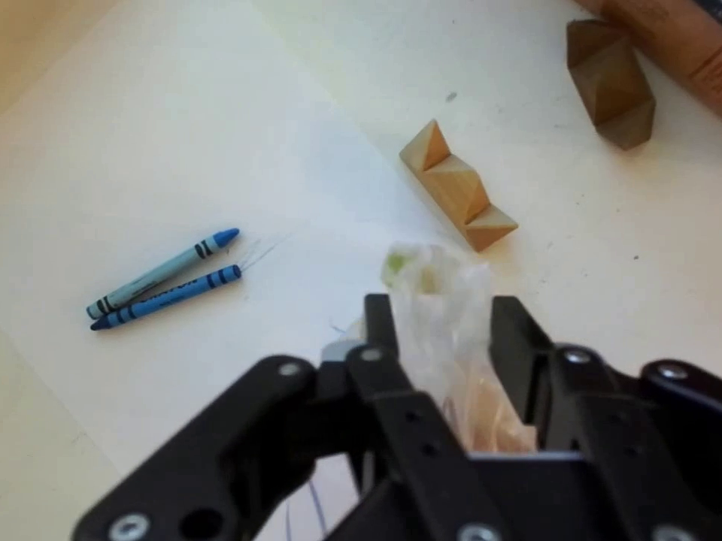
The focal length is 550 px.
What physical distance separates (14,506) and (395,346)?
0.932 ft

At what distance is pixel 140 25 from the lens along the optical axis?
28.4 centimetres

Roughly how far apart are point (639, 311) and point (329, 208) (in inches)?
6.37

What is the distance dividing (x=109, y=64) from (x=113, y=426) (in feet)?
0.635

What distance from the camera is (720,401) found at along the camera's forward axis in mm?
112

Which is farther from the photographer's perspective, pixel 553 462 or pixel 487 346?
pixel 487 346

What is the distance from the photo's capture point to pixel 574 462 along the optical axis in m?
0.095

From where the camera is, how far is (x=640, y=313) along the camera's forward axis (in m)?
0.277

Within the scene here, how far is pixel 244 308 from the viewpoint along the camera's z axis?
287 mm

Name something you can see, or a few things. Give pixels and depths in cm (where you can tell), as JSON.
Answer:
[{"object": "white paper sheet", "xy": [153, 135], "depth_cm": 28.6}, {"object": "light blue crayon", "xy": [153, 276], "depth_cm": 28.1}, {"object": "crumpled clear plastic bag", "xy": [440, 357]}, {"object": "darker blue crayon", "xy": [176, 297], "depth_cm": 28.2}]

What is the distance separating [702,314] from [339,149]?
0.195 metres

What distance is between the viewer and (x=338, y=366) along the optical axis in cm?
13.1

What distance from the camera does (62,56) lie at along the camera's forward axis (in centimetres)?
28.6

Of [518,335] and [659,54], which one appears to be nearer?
[518,335]

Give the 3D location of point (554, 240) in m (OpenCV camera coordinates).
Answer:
(0.096, -0.015, 0.278)

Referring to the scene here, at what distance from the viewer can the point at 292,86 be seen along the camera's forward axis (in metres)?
0.282

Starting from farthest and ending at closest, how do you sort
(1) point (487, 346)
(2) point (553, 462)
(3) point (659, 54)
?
1. (3) point (659, 54)
2. (1) point (487, 346)
3. (2) point (553, 462)

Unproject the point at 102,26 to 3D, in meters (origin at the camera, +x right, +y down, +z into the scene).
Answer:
(-0.136, -0.128, 0.285)
